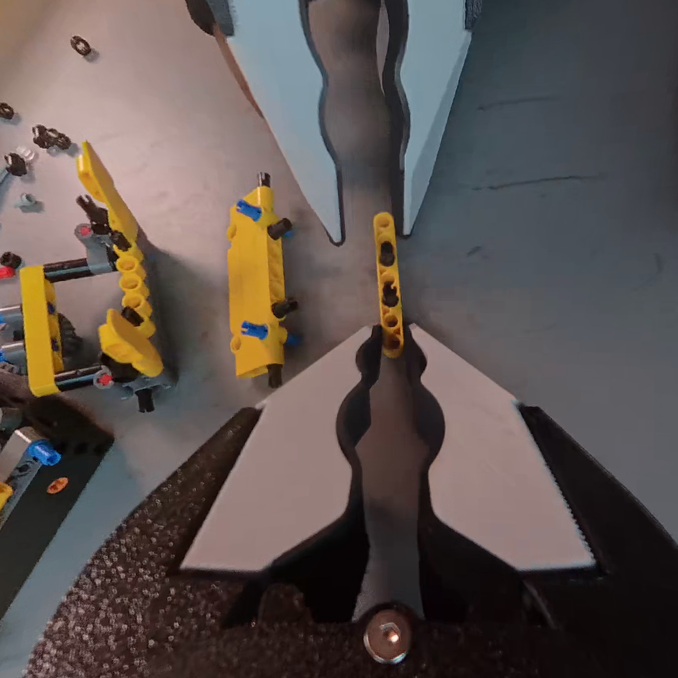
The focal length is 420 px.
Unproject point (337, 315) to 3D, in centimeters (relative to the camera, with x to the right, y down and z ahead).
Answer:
(0.1, -0.8, 16.7)

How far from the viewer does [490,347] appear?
143 mm

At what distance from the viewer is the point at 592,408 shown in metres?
0.126

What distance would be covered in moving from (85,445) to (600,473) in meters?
0.175

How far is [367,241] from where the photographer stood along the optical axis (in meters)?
0.172

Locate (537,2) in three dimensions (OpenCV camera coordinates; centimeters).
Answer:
(8.6, -14.1, 17.8)

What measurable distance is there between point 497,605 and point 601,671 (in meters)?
0.014

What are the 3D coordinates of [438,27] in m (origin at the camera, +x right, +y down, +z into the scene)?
(0.032, -0.092, 0.129)

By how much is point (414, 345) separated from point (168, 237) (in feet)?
0.442

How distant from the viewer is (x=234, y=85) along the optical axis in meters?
0.218

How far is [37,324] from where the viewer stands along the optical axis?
7.14 inches

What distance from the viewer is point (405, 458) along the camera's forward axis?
0.465ft

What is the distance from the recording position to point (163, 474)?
0.171m

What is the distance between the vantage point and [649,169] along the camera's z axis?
0.466ft

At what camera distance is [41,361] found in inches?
6.91

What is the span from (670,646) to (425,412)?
6.5cm
